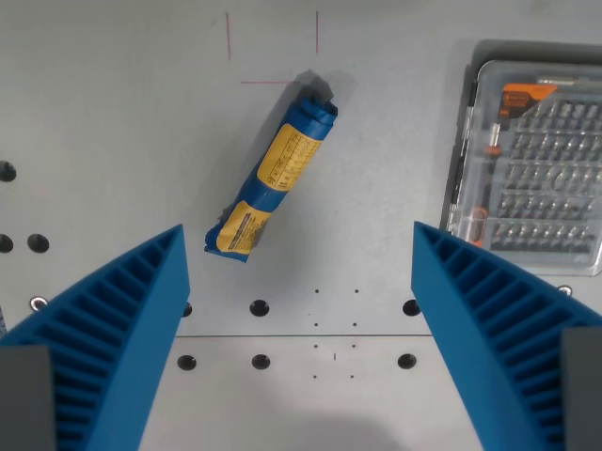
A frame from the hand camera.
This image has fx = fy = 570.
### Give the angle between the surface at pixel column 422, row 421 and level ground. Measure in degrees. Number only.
0

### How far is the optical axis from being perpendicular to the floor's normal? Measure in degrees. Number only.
65

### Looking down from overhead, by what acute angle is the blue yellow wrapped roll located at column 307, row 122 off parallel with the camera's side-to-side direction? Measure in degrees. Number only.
59

